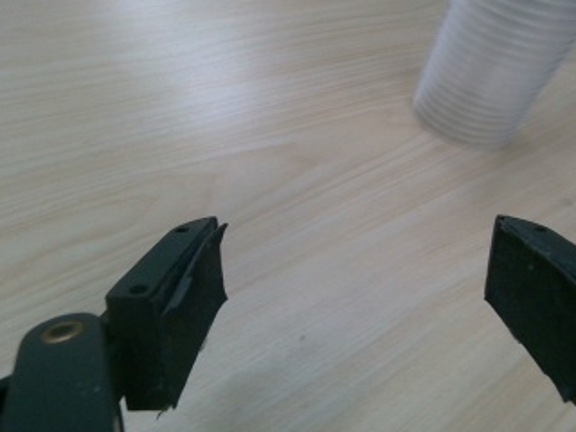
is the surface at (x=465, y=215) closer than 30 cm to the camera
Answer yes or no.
yes

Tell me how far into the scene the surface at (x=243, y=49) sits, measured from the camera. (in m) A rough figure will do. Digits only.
0.28

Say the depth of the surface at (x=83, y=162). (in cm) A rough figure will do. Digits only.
20

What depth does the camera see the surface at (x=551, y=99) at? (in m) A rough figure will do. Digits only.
0.28

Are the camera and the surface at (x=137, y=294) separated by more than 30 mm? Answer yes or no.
yes

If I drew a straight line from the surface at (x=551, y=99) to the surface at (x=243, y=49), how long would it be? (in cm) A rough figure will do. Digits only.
23

